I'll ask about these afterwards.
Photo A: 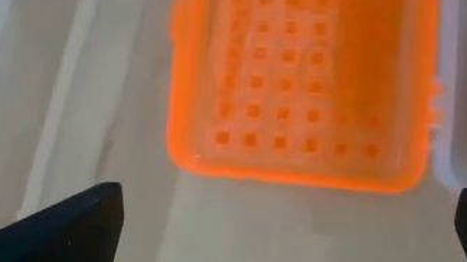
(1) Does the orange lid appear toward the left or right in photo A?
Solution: right
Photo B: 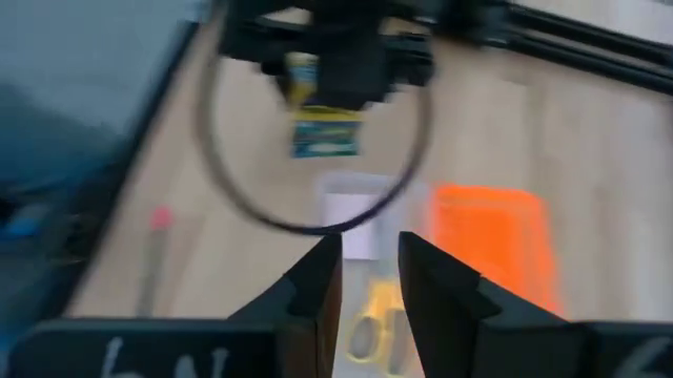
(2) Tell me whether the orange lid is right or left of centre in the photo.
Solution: right
